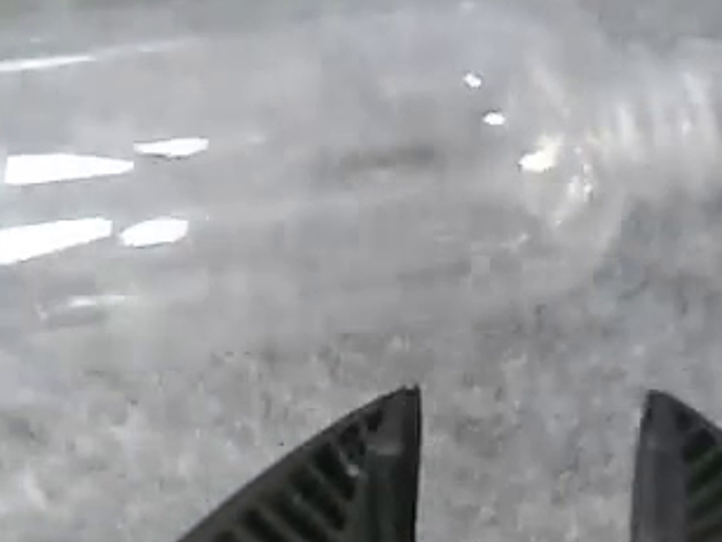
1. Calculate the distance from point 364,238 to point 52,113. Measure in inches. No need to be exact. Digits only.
2
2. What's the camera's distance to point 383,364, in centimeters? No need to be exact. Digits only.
15
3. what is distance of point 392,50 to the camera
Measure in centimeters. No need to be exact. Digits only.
15
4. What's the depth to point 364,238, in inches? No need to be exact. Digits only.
6
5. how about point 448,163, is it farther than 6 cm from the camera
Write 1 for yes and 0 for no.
1
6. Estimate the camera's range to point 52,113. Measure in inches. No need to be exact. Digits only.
6
